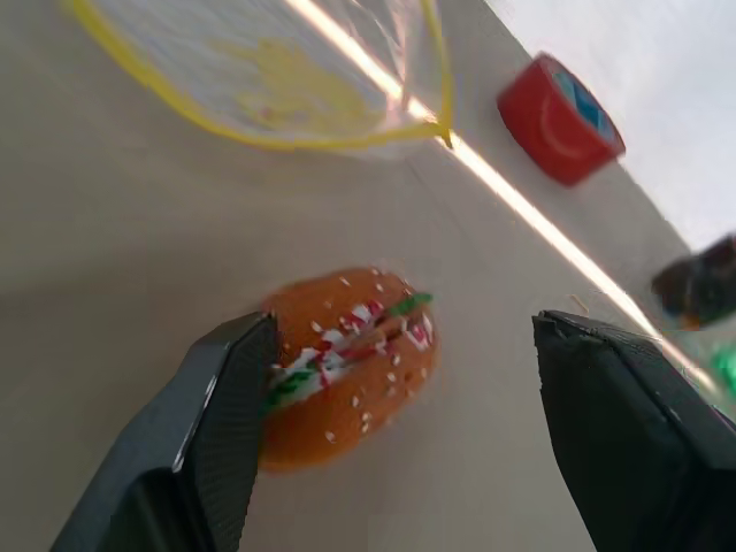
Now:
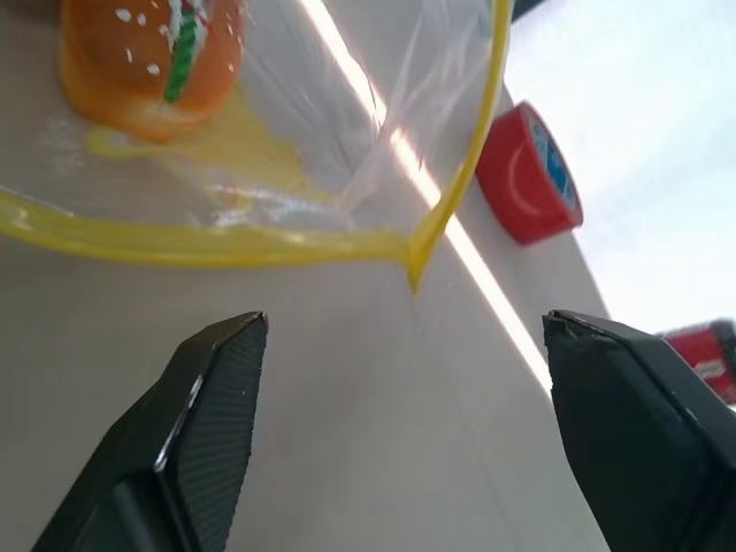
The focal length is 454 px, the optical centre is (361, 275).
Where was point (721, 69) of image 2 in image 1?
out of view
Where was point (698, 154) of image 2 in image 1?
out of view
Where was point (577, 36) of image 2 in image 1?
out of view
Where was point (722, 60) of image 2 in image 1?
out of view
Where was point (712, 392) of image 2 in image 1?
on the gripper
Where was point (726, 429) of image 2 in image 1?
on the gripper
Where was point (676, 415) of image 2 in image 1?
on the gripper
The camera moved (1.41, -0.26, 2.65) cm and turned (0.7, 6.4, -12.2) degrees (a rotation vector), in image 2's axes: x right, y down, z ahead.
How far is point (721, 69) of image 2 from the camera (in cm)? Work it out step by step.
Match in image 1: out of view, so can't triangulate
Depth ≈ 58.2 cm
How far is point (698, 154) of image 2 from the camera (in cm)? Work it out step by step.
Match in image 1: out of view, so can't triangulate
Depth ≈ 60.8 cm
